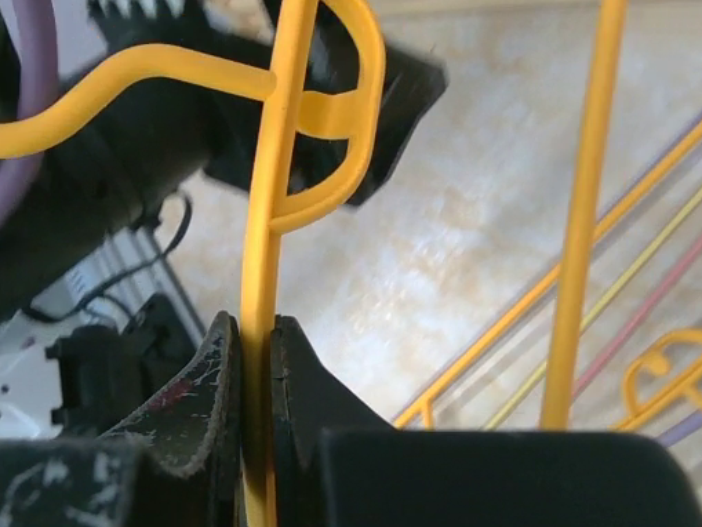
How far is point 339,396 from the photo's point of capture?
0.303ft

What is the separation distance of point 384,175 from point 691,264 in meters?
0.233

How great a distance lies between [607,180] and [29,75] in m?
0.360

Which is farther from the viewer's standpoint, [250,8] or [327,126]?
[250,8]

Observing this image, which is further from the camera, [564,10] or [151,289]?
[151,289]

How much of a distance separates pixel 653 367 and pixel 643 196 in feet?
0.353

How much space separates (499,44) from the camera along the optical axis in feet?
1.473

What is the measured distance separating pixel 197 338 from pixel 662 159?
403mm

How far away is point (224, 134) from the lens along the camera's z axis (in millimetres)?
217

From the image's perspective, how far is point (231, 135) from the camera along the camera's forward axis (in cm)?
21.6

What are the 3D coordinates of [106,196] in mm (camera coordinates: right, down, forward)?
(-82, -22, 191)

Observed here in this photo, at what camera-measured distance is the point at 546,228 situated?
41.5cm

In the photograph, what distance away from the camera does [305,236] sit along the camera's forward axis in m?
0.512

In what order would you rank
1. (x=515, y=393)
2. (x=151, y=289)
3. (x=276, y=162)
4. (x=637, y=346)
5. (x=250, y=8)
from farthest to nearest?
(x=151, y=289) → (x=250, y=8) → (x=515, y=393) → (x=637, y=346) → (x=276, y=162)

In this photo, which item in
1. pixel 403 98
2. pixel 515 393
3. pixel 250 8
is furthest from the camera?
pixel 250 8

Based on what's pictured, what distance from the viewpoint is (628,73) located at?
0.402m

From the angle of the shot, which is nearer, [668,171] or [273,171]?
[273,171]

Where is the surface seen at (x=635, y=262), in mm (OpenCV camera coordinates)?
(172, -1, 386)

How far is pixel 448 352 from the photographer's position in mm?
436

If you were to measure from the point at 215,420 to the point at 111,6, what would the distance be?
187 mm

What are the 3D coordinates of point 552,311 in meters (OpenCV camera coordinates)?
(0.129, 0.030, 0.406)

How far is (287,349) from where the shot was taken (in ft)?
0.374

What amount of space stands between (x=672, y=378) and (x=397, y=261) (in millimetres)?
193
